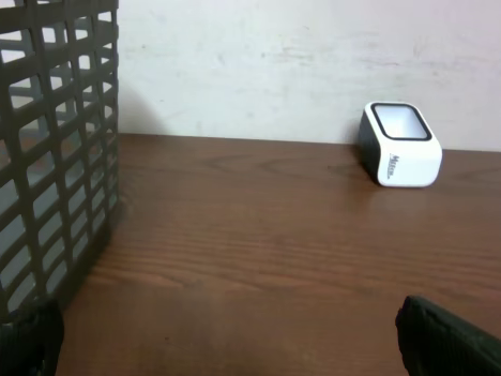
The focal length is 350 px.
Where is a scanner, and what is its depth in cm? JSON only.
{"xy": [399, 144], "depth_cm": 46.7}
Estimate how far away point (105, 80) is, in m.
0.284
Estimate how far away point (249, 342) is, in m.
0.279
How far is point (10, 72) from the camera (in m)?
0.169
